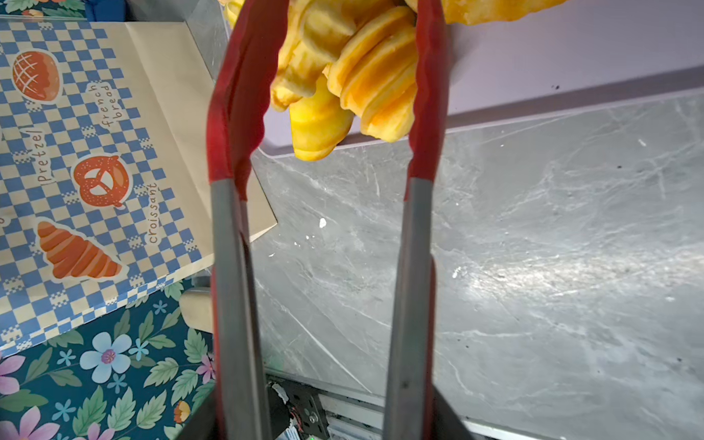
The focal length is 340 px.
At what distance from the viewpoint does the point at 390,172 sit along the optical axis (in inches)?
11.28

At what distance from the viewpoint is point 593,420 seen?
0.244 metres

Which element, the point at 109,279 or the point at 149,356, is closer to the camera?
the point at 109,279

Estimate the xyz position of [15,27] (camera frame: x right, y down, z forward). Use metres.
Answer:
(-0.326, -0.174, 0.297)

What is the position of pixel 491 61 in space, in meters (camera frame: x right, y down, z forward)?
(0.082, -0.089, 0.210)

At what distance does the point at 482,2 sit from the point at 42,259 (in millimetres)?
364

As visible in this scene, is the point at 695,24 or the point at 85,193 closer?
the point at 695,24

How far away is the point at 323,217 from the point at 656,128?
0.257 m

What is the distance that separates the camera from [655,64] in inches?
6.60

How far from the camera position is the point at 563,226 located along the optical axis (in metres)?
0.217

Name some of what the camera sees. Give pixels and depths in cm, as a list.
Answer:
- ridged roll [374,66]: 20.0 cm

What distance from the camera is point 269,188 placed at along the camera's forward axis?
40.7 cm

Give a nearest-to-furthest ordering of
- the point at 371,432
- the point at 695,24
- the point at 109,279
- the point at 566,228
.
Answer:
the point at 695,24 < the point at 566,228 < the point at 109,279 < the point at 371,432

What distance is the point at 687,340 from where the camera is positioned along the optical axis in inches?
7.78

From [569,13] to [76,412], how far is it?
873 mm

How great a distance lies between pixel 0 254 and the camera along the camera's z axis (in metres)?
0.253

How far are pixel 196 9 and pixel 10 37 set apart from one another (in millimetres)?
187

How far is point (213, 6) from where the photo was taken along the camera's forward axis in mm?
371
